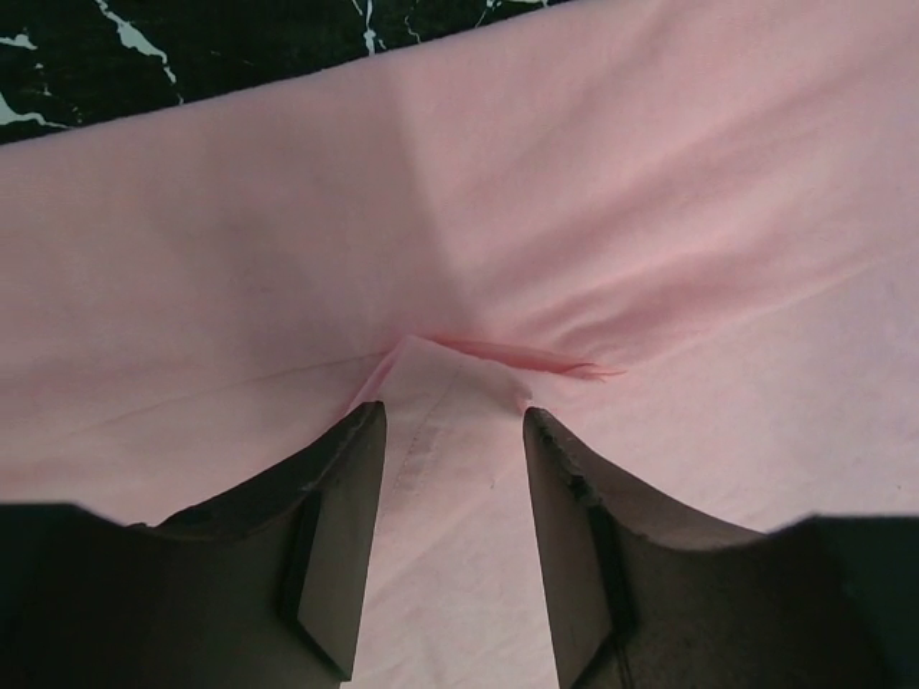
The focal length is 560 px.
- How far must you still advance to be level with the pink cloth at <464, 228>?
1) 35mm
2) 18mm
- 1)
